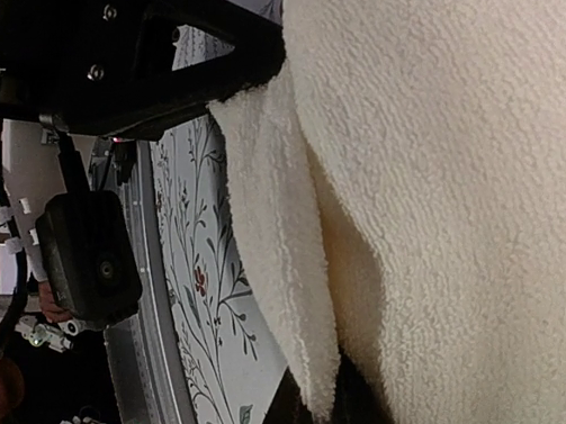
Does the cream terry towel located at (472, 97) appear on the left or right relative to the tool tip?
Right.
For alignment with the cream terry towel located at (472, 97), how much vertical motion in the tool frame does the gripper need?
Up by 73mm.
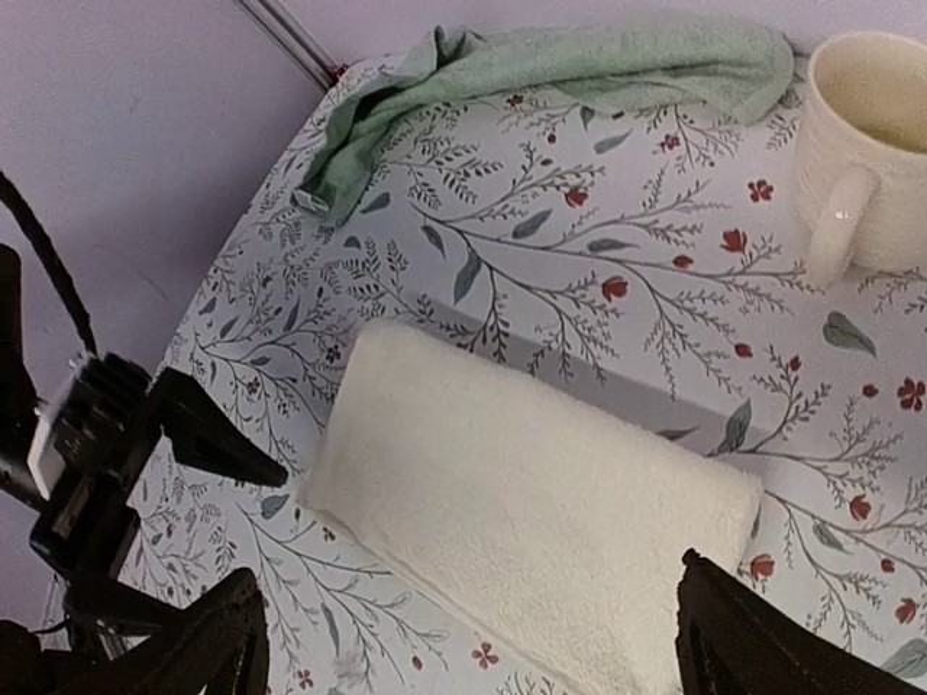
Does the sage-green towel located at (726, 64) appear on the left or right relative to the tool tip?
Right.
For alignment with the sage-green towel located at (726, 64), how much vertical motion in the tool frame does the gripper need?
Up by 145mm.
